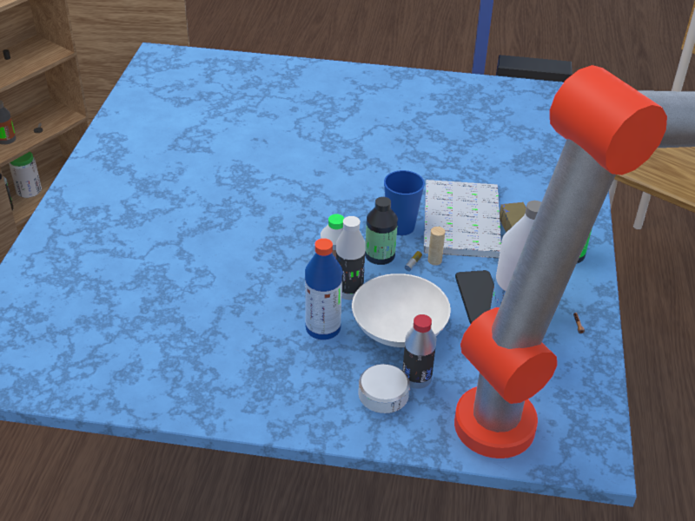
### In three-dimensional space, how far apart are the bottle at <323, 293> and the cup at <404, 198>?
1.1 ft

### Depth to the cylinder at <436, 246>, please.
6.0 ft

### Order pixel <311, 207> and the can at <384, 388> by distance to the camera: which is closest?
the can at <384, 388>

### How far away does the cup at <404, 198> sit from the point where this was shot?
6.1 ft

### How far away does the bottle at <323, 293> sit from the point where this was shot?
5.4 ft

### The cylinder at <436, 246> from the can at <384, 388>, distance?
1.2 ft

